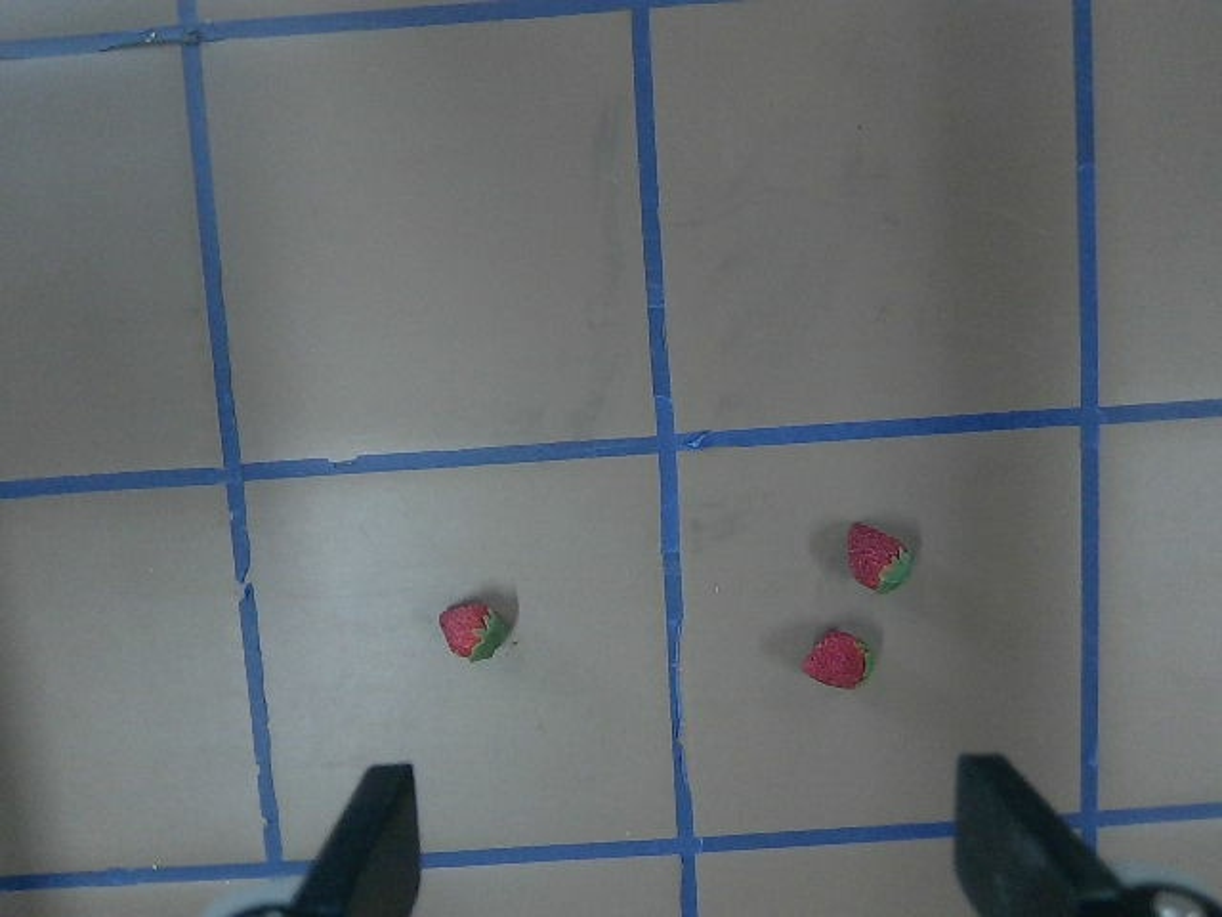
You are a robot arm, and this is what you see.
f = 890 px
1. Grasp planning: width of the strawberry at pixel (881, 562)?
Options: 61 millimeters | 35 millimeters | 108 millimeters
35 millimeters
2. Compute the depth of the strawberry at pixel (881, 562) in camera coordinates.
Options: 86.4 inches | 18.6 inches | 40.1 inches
18.6 inches
